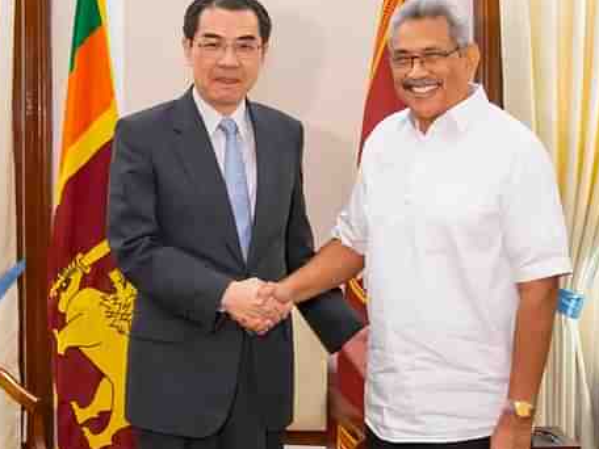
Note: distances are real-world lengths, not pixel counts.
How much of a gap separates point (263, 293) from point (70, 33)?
2.01m

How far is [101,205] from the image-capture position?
12.0 feet

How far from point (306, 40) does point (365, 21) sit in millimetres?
219

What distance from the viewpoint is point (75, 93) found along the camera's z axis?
143 inches

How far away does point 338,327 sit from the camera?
2.69m

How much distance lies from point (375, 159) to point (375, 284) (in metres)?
0.26

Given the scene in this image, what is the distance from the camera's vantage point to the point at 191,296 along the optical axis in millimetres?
2330

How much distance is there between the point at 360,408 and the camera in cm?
323

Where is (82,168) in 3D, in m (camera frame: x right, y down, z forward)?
(-0.71, -0.18, 3.63)

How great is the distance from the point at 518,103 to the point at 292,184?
1576 mm

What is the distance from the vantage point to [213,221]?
238 cm

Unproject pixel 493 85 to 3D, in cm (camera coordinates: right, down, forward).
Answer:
(68, -49, 396)

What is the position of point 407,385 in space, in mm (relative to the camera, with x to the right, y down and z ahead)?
(208, 309, 2152)

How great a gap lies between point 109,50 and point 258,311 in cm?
176

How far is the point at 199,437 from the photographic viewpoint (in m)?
2.38

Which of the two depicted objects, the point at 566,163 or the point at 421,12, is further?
the point at 566,163

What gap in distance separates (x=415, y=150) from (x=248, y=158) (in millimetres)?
460

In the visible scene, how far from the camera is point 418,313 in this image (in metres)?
2.14

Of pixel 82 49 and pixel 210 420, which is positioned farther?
pixel 82 49

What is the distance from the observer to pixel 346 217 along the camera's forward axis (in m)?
2.45

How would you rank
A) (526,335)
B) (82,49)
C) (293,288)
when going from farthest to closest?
1. (82,49)
2. (293,288)
3. (526,335)

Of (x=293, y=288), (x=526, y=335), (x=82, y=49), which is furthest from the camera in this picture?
(x=82, y=49)

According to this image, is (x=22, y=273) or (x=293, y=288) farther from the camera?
(x=22, y=273)
